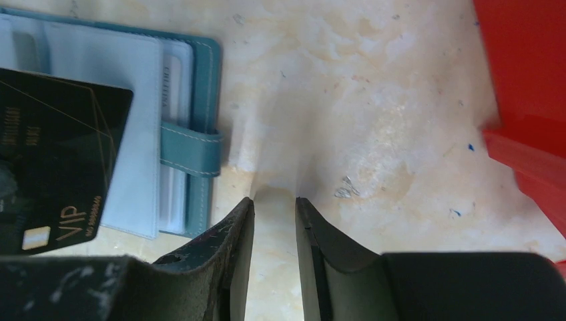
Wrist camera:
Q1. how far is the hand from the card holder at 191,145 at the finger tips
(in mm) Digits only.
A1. 50

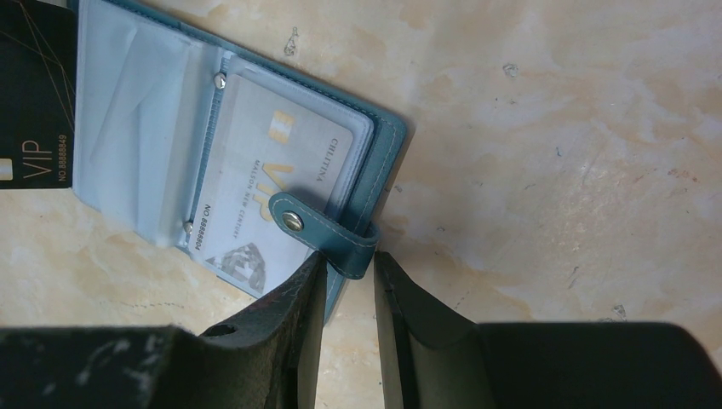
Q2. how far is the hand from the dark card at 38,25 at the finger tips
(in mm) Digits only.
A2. 162

